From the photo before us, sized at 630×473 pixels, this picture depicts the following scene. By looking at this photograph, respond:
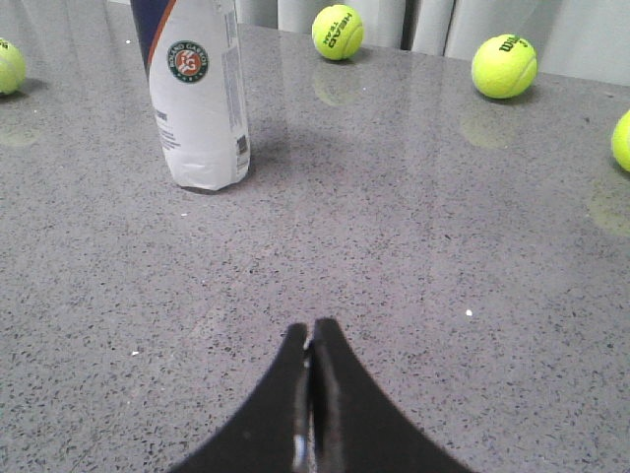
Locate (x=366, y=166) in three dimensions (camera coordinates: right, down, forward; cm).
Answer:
(5.1, -5.4, 44.7)

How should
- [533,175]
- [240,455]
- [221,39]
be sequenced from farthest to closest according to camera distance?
[533,175] → [221,39] → [240,455]

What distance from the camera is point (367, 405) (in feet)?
0.253

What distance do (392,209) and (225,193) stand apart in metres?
0.141

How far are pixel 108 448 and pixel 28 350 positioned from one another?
0.296 feet

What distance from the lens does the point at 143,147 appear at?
47.3 centimetres

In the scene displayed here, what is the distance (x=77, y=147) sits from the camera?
47.4 centimetres

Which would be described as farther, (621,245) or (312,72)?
(312,72)

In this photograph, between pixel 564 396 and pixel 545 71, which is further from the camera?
pixel 545 71

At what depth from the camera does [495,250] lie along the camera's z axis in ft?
1.179

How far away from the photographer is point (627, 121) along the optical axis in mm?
416

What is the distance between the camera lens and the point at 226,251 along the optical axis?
36.0 centimetres

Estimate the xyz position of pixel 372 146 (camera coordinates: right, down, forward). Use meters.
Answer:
(0.059, -0.077, 0.473)

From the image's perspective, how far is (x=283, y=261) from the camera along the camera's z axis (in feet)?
1.154

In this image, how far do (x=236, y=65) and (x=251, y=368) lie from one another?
22.0cm

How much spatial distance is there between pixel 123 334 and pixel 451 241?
23.8cm

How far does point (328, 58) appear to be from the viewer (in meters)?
0.629

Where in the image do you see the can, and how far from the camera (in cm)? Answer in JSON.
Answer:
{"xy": [197, 94], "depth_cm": 35.7}
